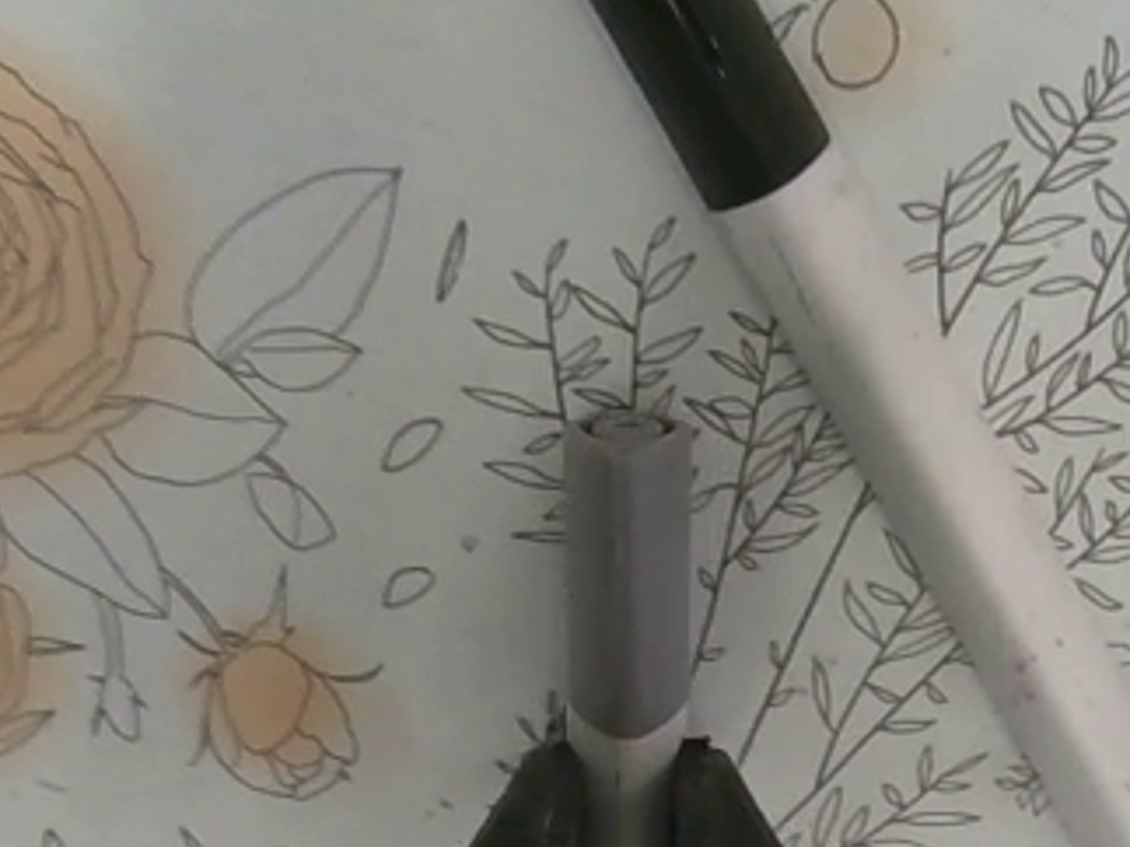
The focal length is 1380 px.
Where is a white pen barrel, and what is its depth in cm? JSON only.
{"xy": [809, 246], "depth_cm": 12.5}
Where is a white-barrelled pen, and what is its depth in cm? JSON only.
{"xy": [624, 463], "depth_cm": 12.8}
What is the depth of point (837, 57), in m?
0.125
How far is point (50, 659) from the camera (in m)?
0.147
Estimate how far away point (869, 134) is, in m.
0.128
